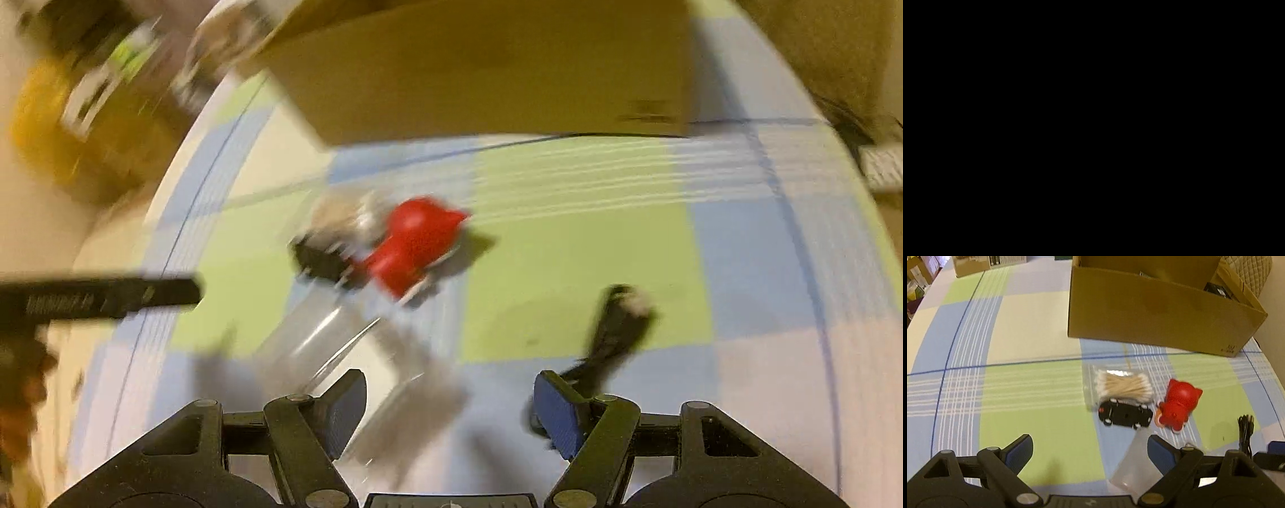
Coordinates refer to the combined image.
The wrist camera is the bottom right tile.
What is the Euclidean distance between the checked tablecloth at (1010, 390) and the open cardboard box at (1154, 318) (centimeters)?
22.4
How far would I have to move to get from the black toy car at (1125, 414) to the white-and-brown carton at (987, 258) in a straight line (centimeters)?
45.0
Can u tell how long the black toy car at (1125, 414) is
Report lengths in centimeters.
6.7
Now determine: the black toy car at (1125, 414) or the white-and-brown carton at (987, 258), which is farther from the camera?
white-and-brown carton
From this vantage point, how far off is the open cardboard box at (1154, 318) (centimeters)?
28.8
